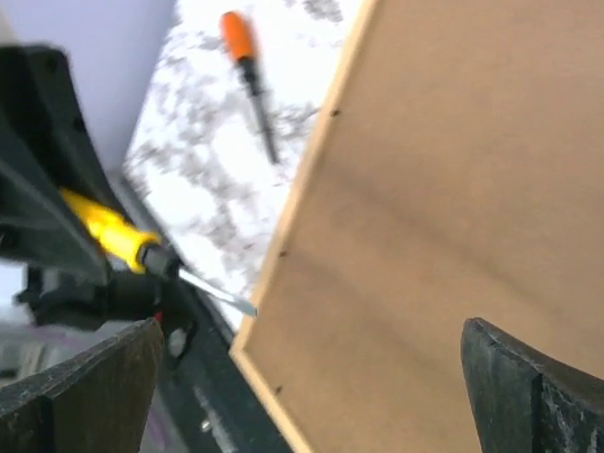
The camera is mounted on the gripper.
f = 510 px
What's the distance to pixel <542, 95> from the camera position?
That's 25.9 centimeters.

depth of pixel <436, 179> relative to pixel <155, 247>, how much more
That's about 6.9 centimeters.

Check the photo: how much farther is pixel <399, 393> than pixel <538, 306>?
Roughly 6.6 centimeters farther from the camera.

Is the camera more than 53 centimeters away from pixel <566, 15>? (Y/N)
N

How far from the camera would you say pixel <595, 270> is?
Depth: 22.9 centimeters.

